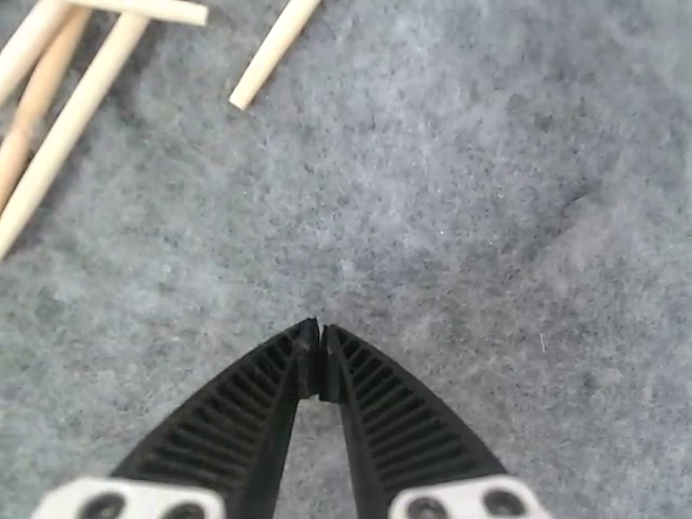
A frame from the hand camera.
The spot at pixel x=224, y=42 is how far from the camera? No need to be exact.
about 12 cm
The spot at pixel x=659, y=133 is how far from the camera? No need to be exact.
about 14 cm
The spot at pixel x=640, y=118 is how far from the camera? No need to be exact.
about 14 cm
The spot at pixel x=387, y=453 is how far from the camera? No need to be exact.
about 9 cm
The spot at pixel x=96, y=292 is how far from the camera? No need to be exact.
about 13 cm
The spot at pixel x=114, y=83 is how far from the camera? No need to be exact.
about 12 cm
